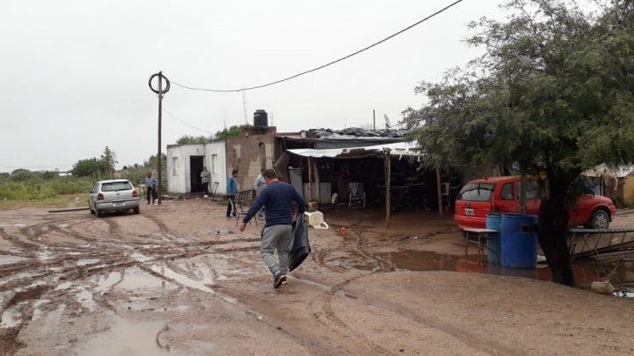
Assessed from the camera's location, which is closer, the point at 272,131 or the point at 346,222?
the point at 346,222

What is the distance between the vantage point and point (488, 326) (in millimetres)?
5801

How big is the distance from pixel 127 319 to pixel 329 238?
791 cm

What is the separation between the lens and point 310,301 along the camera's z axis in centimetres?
705

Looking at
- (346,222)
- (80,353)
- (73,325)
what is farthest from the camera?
(346,222)

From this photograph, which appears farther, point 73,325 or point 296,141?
point 296,141

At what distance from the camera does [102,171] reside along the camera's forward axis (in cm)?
4925

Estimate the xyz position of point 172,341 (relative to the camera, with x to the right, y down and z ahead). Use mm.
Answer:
(-1423, 1617, 5452)

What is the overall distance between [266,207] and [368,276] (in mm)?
2102

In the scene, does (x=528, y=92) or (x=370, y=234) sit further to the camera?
(x=370, y=234)

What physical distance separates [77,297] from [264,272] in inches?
116

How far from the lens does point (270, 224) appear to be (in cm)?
788

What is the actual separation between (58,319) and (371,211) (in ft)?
47.2

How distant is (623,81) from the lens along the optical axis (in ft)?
22.1

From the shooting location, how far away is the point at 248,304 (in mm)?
6953

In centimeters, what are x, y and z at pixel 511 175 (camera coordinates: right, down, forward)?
(461, -6, 1310)

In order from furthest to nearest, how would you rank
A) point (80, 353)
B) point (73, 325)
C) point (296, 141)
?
point (296, 141) → point (73, 325) → point (80, 353)

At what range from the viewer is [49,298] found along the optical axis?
298 inches

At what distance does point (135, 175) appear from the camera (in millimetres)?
46040

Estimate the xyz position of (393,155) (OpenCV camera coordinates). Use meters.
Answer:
(2.27, -0.67, 16.46)

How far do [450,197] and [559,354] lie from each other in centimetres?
1484

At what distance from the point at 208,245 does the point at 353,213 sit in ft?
25.0

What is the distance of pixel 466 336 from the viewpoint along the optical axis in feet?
18.0
